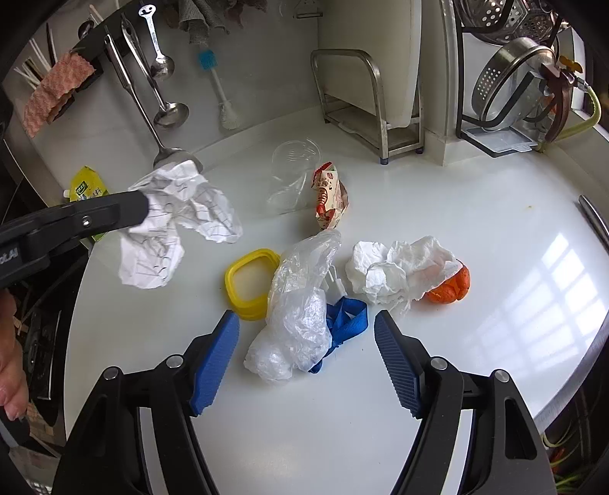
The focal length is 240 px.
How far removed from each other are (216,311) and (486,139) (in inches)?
16.24

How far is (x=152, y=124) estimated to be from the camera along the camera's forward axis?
1.014 ft

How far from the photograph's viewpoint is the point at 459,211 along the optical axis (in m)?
0.24

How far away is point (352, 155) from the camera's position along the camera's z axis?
35.0 cm

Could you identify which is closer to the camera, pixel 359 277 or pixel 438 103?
pixel 359 277

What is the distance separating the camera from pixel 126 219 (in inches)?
3.78

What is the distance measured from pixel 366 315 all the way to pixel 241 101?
44.0cm

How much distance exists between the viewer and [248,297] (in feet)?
0.76

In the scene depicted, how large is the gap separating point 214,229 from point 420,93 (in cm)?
31.2

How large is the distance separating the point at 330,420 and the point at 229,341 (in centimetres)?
11.3

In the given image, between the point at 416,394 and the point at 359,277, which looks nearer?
the point at 416,394

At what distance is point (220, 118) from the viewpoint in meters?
0.40

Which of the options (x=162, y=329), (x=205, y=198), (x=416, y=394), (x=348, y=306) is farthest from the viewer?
(x=162, y=329)

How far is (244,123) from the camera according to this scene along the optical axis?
427 millimetres

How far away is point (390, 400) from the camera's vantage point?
5.64 inches

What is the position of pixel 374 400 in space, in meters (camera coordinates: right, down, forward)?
(0.053, 0.116, 0.147)

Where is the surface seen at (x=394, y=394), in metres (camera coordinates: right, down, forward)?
(0.069, 0.112, 0.145)

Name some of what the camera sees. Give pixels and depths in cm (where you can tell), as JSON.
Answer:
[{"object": "blue strap", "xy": [349, 318], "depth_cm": 18.3}, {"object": "worktop", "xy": [477, 213], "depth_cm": 22.7}, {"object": "clear plastic bag", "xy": [297, 305]}, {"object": "crumpled lined paper", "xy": [178, 224]}]
